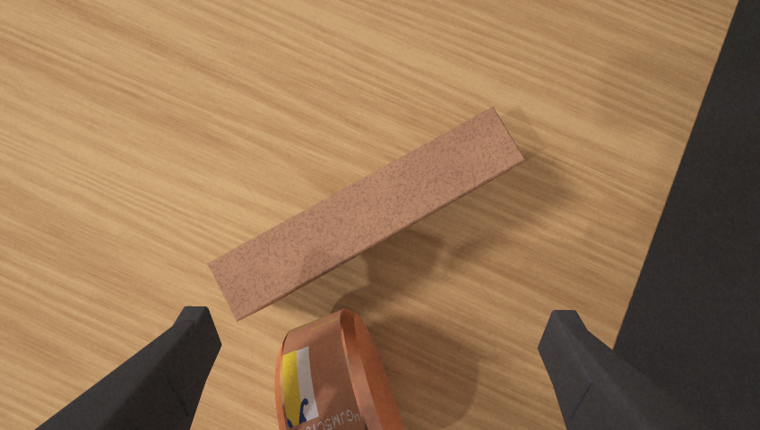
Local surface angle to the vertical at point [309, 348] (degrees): 33
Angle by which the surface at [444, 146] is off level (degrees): 0
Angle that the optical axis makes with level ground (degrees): 84
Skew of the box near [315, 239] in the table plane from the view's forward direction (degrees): 59
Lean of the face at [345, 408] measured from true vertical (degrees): 71
